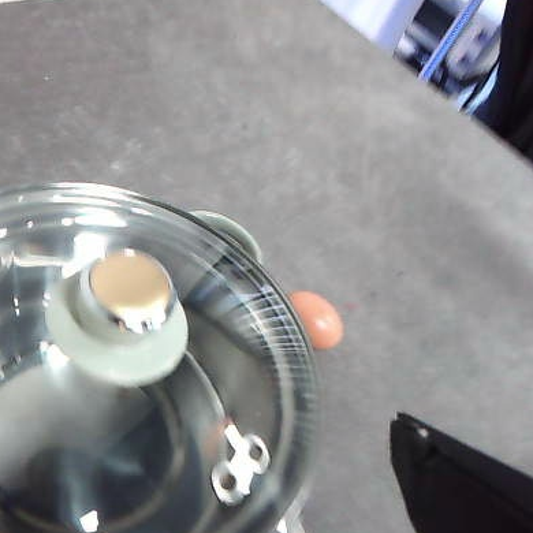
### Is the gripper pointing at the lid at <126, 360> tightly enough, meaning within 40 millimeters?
No

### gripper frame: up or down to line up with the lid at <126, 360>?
It's down.

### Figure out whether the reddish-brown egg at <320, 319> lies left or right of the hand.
Right.

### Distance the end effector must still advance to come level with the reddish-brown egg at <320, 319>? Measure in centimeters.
38.1 centimeters or so.

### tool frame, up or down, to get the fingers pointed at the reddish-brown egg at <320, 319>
Go down.

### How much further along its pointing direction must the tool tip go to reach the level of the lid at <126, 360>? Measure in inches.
Around 5.8 inches to go.

